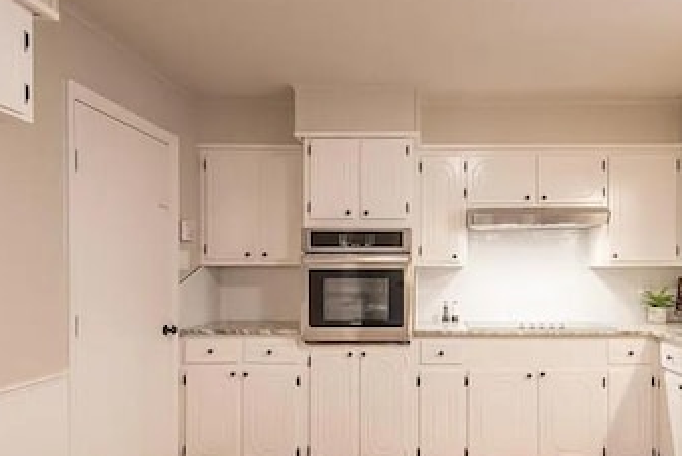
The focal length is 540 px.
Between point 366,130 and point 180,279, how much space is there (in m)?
1.58

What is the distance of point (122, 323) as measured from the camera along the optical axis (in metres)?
3.12

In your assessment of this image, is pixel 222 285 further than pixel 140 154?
Yes

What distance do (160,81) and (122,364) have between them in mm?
1744

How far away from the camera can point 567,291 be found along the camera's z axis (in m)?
3.84

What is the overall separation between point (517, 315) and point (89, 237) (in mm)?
2809

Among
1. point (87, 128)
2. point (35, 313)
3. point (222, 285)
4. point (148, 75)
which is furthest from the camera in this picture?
point (222, 285)

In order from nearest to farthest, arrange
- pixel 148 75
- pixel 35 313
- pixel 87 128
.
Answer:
pixel 35 313 → pixel 87 128 → pixel 148 75

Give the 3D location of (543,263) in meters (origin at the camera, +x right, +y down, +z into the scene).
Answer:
(1.55, 0.27, 3.88)

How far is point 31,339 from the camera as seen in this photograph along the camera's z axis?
2.45 meters

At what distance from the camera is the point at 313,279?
3.61 meters

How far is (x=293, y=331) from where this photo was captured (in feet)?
12.1

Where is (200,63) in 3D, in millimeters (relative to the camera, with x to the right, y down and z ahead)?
(-795, -967, 3514)

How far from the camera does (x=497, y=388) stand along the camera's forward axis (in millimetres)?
3326

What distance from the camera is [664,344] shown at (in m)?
3.03

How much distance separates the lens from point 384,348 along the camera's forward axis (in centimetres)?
349

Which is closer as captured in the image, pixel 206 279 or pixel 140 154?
pixel 140 154

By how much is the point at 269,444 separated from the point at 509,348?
1696 millimetres

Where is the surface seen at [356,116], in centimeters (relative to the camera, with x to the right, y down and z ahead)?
(14, -74, 372)

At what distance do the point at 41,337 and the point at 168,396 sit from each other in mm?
1223

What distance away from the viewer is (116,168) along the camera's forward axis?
10.3 feet

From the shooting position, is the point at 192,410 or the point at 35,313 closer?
the point at 35,313

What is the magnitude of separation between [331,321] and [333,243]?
0.52m
